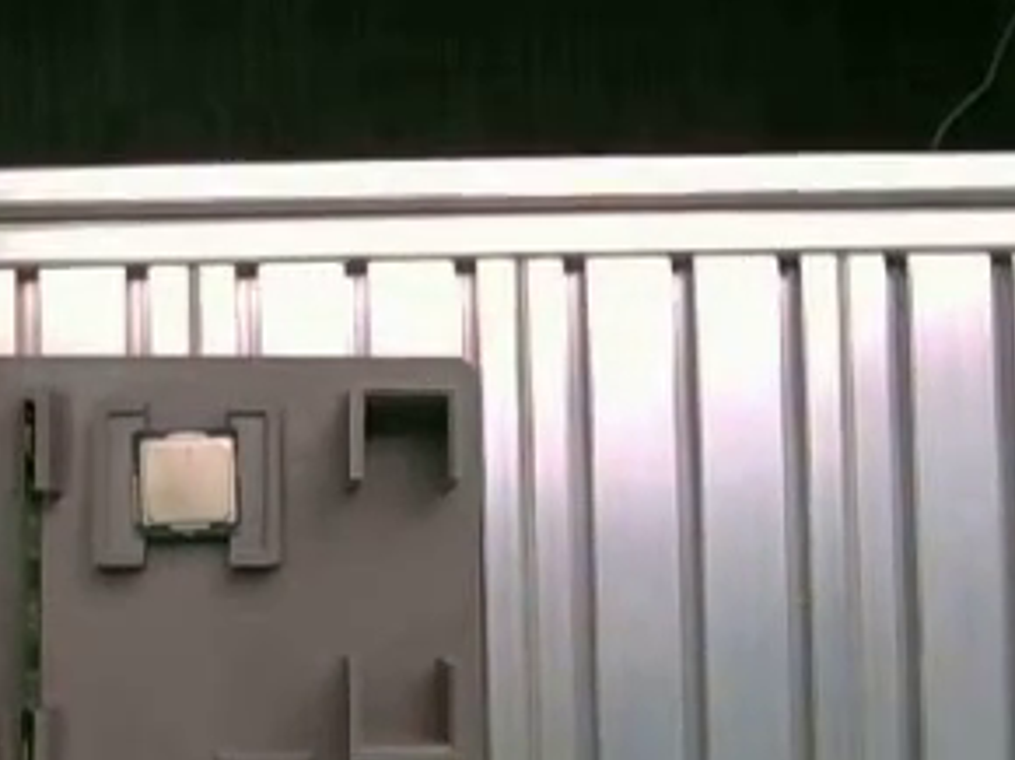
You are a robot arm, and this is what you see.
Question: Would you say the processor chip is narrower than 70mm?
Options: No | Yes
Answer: Yes

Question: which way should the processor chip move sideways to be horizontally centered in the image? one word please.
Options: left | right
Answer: right

